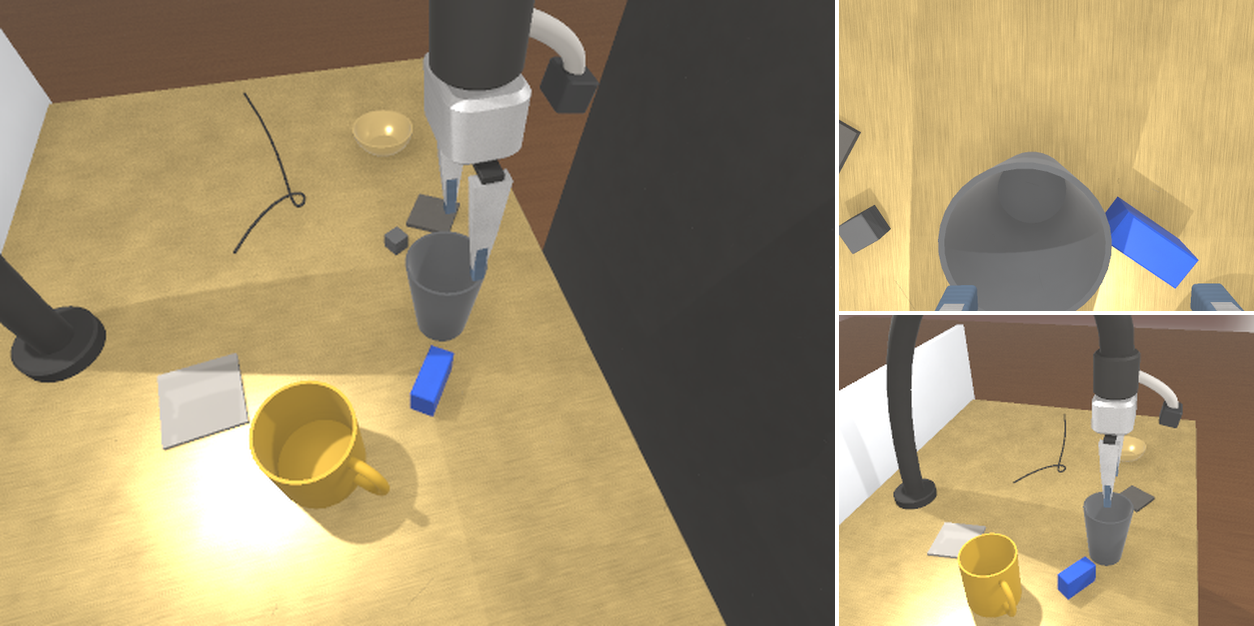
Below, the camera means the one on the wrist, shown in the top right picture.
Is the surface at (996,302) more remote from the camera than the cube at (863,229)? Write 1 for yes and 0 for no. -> 0
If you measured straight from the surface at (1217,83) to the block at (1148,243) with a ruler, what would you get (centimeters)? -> Roughly 12.8 centimeters.
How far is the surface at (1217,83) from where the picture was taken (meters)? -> 0.271 meters, roughly.
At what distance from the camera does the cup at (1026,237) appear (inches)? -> Looks like 10.3 inches.
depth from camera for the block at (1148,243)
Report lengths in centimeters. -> Estimated at 24.9 centimeters.
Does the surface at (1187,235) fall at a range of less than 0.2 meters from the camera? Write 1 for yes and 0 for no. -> 0
